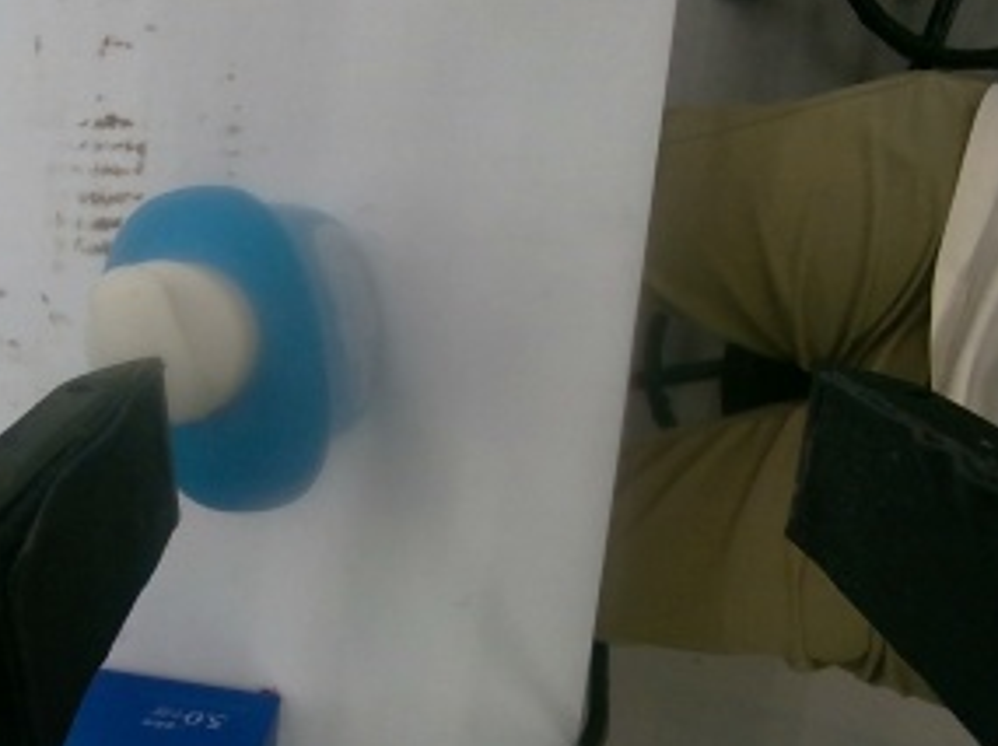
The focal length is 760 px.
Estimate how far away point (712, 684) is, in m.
0.935
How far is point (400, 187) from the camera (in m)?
0.333
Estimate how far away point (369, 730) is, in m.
0.356
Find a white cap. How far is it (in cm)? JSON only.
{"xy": [166, 309], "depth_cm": 14.5}
